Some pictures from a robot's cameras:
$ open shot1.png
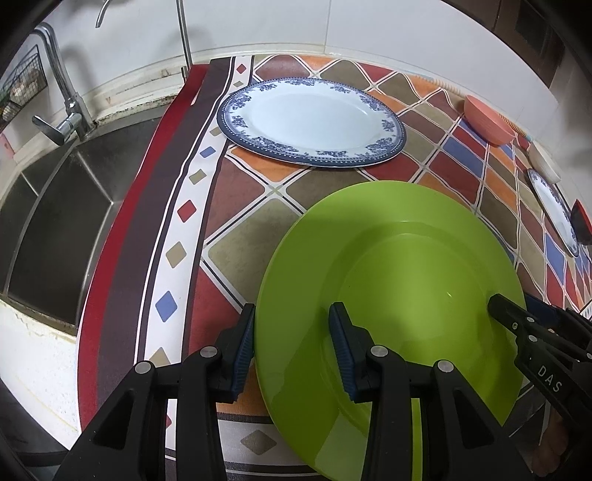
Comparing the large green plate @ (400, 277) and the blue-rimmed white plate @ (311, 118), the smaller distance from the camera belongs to the large green plate.
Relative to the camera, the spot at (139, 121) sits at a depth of 10.3 in.
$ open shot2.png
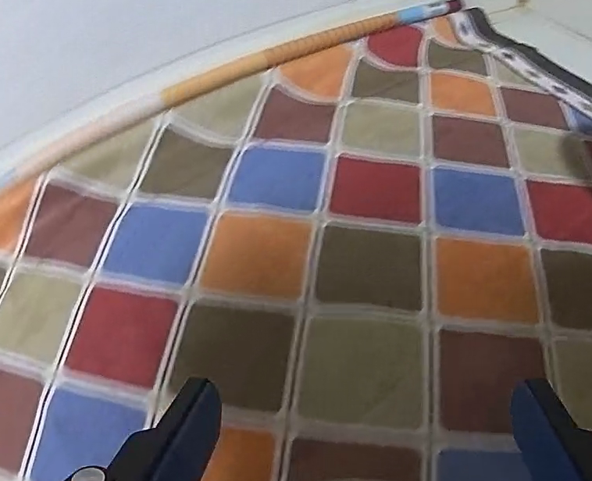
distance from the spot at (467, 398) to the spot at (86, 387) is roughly 8.5 in
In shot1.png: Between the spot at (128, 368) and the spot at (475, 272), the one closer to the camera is the spot at (128, 368).
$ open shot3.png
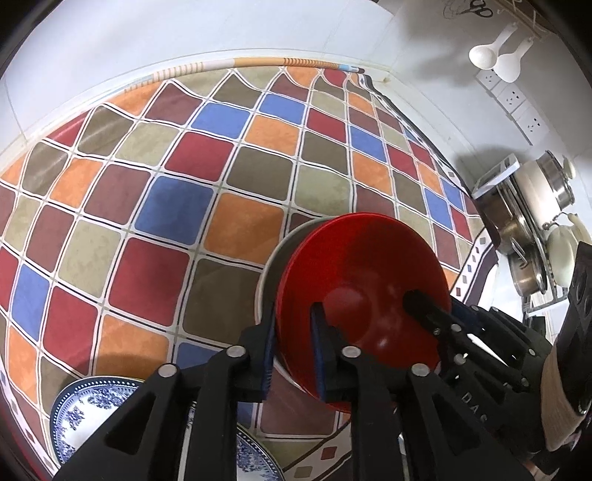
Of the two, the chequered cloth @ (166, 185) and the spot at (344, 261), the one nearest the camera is the spot at (344, 261).
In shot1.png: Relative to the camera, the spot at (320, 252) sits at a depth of 4.9 in.
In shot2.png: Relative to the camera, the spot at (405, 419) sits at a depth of 9.0 in.
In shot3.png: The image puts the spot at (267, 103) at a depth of 11.4 in.
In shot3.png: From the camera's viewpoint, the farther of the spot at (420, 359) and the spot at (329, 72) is the spot at (329, 72).
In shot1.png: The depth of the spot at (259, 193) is 6.5 in.
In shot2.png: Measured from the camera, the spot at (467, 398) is 9.2 in away.
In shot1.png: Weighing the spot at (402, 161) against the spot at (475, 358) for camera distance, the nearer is the spot at (475, 358).
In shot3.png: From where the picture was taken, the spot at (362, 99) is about 15.8 in away.
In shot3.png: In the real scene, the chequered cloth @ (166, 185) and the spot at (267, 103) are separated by 8.0 in, point to point.
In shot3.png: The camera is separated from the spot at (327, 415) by 6.3 in.
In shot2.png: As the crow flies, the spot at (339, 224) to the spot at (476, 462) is 6.9 in.
